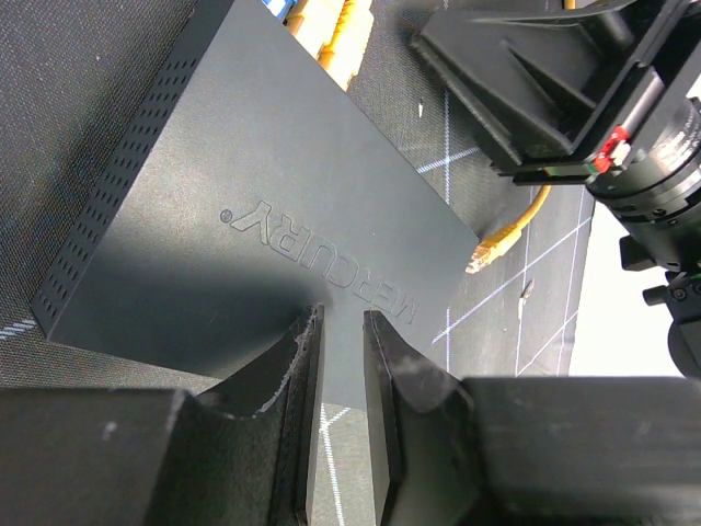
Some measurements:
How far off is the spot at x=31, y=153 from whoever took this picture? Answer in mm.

106 mm.

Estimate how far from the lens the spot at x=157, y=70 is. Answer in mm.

121 mm.

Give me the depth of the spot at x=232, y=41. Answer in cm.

10.7 cm.

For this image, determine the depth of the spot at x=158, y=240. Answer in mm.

107 mm.

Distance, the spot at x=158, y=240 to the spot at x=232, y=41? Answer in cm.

5.3 cm.

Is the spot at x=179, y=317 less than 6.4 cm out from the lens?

No.

